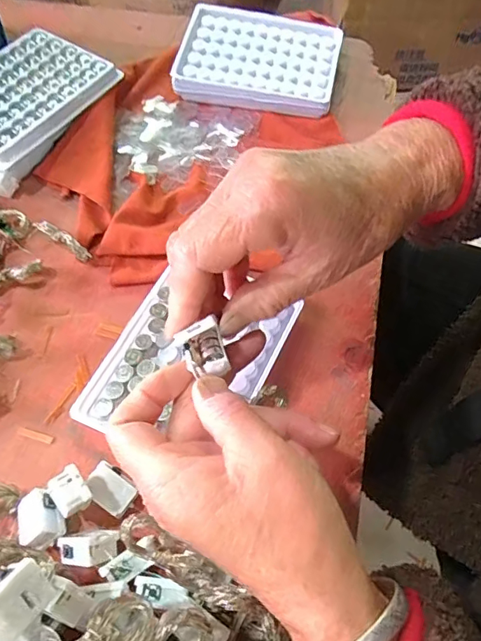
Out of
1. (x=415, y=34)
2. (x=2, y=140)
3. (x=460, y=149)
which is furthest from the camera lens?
(x=415, y=34)

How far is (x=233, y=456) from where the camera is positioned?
0.187 meters

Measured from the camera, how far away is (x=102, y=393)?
288mm

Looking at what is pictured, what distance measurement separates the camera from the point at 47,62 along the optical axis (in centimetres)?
41.1

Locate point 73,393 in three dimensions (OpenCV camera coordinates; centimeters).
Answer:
(-10.0, 4.5, 29.6)

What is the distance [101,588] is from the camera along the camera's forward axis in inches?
8.73

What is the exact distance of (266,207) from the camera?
0.196 m

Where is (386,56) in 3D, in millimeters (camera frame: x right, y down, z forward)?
(333, -593, 1120)

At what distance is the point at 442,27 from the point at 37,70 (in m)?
0.993

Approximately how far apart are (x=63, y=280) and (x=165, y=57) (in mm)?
226

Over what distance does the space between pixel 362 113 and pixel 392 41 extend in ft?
2.750

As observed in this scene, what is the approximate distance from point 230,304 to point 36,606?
144 mm

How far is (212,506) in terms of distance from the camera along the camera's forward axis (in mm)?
174

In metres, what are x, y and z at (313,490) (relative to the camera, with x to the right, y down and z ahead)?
(0.028, 0.065, 0.176)

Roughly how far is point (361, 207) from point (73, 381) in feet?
0.648

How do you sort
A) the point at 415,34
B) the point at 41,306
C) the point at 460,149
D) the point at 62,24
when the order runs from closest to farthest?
the point at 460,149, the point at 41,306, the point at 62,24, the point at 415,34

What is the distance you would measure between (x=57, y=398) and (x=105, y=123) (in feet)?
0.733

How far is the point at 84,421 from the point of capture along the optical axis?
0.918 feet

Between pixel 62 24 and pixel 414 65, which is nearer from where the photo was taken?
pixel 62 24

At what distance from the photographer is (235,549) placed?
0.562 feet

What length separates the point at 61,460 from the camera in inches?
10.79

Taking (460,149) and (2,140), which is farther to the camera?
(2,140)

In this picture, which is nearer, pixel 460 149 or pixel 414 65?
pixel 460 149
